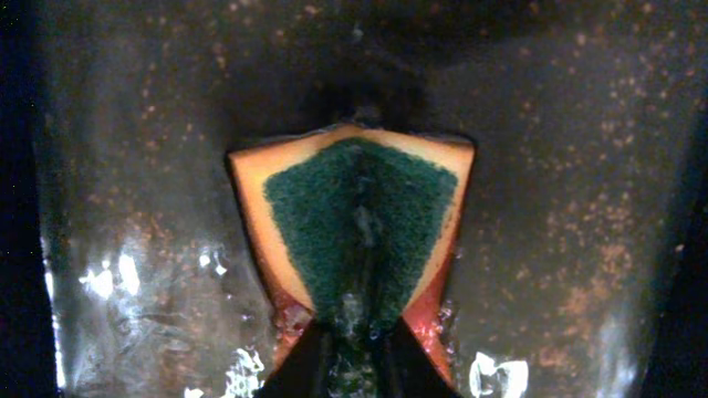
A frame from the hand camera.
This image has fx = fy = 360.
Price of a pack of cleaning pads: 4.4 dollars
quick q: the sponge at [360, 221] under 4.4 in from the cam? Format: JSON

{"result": true}

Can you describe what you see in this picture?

A folded sponge-like item with a dark green face and a yellow-orange and red border is pinched in front of a dark, speckled, shiny surface.

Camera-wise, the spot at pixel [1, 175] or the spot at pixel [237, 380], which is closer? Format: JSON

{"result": "spot at pixel [1, 175]"}

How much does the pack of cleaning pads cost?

The pack of cleaning pads costs 4.4 dollars.

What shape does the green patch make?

Roughly a shield or kite

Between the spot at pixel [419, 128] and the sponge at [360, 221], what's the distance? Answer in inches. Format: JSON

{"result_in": 1.2}

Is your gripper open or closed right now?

Closed, pinching something

